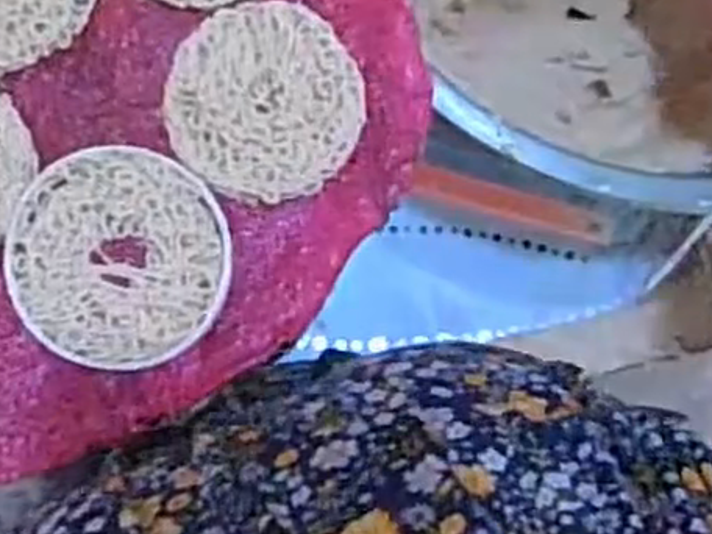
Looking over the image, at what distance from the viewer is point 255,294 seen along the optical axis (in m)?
0.434

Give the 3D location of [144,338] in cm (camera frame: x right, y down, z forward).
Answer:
(-8.3, 2.8, 42.6)

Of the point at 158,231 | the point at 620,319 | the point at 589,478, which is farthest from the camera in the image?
the point at 620,319

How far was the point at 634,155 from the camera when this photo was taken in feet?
1.885

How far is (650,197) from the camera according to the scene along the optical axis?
505mm

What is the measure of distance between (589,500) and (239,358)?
17.6 centimetres

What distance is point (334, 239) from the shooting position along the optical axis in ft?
1.439

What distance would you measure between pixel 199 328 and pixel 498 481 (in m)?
0.158

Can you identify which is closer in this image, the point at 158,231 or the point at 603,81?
the point at 158,231

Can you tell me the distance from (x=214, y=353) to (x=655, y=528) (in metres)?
0.205

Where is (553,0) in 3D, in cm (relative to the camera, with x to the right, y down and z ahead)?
(11.2, -15.1, 61.2)

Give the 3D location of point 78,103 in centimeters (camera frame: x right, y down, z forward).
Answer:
(-11.3, -6.6, 44.2)

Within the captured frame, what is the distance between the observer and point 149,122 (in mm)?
445

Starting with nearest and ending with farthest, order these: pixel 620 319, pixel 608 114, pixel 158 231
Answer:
pixel 158 231
pixel 608 114
pixel 620 319

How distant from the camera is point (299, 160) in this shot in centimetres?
43.7

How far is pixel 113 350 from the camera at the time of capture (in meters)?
0.425

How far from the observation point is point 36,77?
0.438 m

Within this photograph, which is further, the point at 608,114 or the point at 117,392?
the point at 608,114

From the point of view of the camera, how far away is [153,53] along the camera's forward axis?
44.5cm

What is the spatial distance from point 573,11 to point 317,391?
32.4 centimetres

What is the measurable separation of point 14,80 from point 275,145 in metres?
0.107

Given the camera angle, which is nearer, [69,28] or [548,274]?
[69,28]

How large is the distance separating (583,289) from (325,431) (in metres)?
0.345
